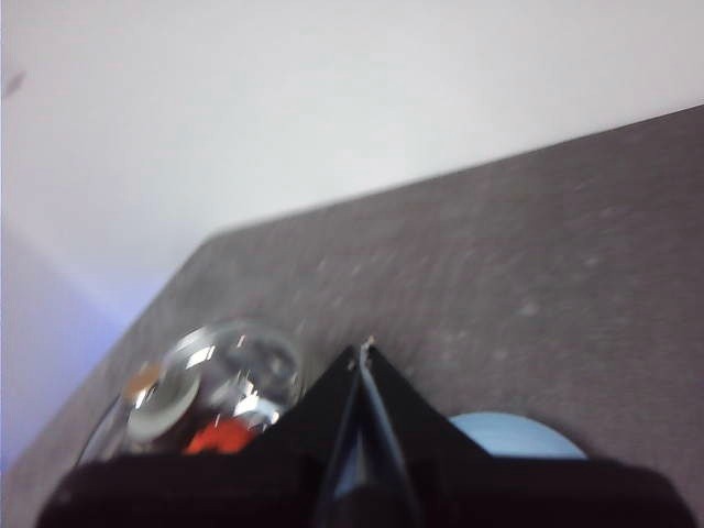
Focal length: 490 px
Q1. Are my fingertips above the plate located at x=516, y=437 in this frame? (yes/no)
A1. Yes.

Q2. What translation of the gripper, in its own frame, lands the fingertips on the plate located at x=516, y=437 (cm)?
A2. You'd move 12.9 centimeters right, 21.1 centimeters down and 21.5 centimeters forward.

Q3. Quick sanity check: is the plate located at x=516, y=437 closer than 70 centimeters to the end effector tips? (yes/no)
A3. Yes

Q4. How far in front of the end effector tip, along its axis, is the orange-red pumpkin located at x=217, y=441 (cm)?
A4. Approx. 23.6 centimeters.

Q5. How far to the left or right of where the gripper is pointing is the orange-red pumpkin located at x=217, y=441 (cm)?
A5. 12.6 centimeters left, approximately.

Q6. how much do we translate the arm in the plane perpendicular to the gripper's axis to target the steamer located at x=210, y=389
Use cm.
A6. Shift 15.6 centimeters left and 24.1 centimeters down.

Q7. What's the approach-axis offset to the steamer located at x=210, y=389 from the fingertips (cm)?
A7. Still 32.2 centimeters.

